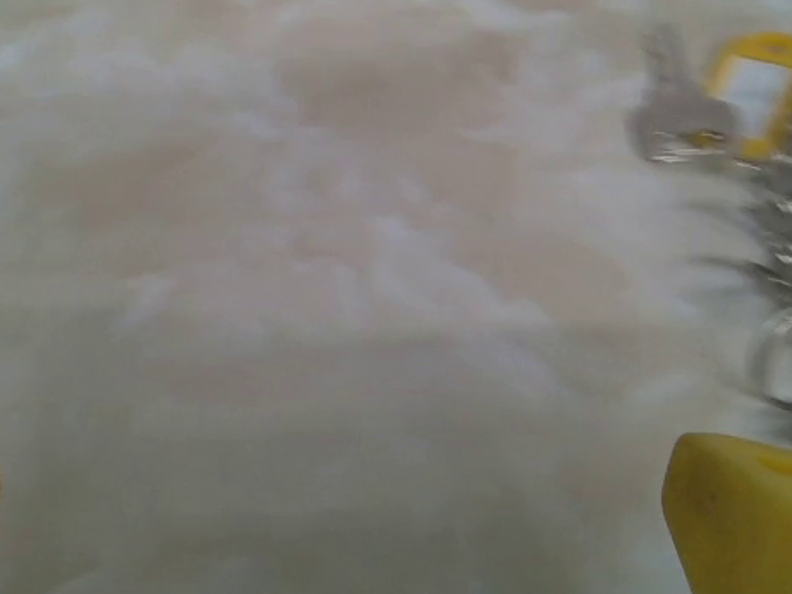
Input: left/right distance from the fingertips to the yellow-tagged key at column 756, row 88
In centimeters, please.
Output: 11.7 to the right
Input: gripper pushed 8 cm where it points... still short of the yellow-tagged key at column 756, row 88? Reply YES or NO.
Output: YES
